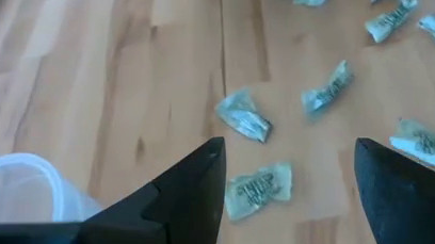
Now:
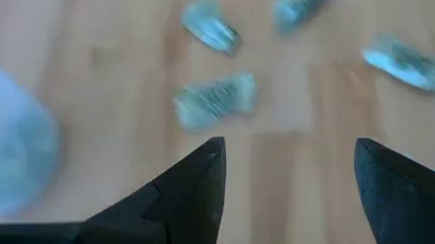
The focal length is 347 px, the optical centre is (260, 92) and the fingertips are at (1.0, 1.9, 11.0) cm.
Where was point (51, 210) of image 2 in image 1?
out of view
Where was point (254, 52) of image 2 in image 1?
[287, 141]
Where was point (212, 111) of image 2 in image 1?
[254, 200]
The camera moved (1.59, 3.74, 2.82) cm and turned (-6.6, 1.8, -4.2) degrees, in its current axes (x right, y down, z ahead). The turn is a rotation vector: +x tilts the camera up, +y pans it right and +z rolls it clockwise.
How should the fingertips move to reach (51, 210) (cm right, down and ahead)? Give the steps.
Same point in image 1: out of view, so can't triangulate
Depth ≈ 22.9 cm
Right of the camera ≈ -13.9 cm
Down from the camera ≈ 7.9 cm
Offset = (right, down, depth) - fingertips = (-13.9, 7.9, 22.9) - (1.0, 1.9, 11.0) = (-14.9, 6.0, 11.9) cm
Is that point where the fingertips would close? no
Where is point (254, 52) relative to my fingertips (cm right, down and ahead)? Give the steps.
Same point in image 1: (287, 141)
Lens distortion: small
With the camera's turn undone = (287, 141) rotated by (6.6, -1.8, 4.2) degrees = (274, 102)
Shift in y = 102 - 52 = 50 px
Pixels from centre = 102 - 92 = 10 px
Depth = (focal length · move down - pixels from centre · move ahead) / shift = (347 · 3.74 - 10 · 2.82) / 50 = (1297.78 - 28.2) / 50 = 1269.58 / 50 = 25.4 cm
Right of the camera = (x - centre x) · depth / focal length = (254 - 260) · 25.4 / 347 = -0.4 cm
Down from the camera = (y - centre y) · depth / focal length = (52 - 92) · 25.4 / 347 = -2.9 cm
Offset = (right, down, depth) - fingertips = (-0.4, -2.9, 25.4) - (1.0, 1.9, 11.0) = (-1.4, -4.8, 14.4) cm
Is that point where the fingertips would close? no
